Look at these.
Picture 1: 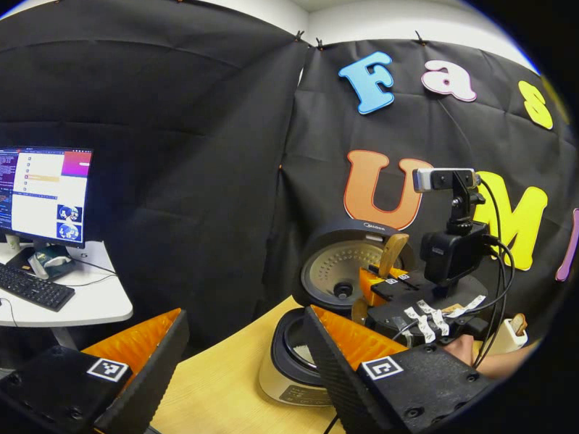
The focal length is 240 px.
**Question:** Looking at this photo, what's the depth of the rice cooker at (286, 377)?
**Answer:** 10.3 inches

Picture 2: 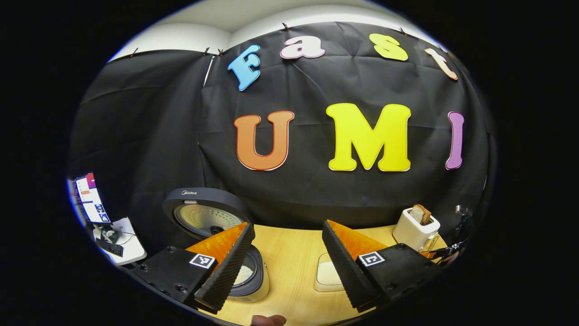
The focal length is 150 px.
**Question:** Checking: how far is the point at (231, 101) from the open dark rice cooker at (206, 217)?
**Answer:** 28.1 inches

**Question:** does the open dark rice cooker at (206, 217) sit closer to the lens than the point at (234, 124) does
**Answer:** Yes

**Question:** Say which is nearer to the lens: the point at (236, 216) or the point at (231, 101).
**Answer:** The point at (236, 216)

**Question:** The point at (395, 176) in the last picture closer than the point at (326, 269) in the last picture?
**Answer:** No

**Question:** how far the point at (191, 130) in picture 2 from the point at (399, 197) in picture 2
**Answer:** 45.8 inches

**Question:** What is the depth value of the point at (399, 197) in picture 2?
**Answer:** 17.7 inches

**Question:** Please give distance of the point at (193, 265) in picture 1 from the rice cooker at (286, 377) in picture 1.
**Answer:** 26.9 inches

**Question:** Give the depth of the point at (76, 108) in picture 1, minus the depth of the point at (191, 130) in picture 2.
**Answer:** -13.0 inches

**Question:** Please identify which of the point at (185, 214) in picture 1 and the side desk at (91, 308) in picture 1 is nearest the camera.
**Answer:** The side desk at (91, 308) in picture 1

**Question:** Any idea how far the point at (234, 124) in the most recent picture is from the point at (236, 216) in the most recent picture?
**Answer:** 22.9 inches

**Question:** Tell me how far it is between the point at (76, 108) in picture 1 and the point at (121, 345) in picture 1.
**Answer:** 31.0 inches

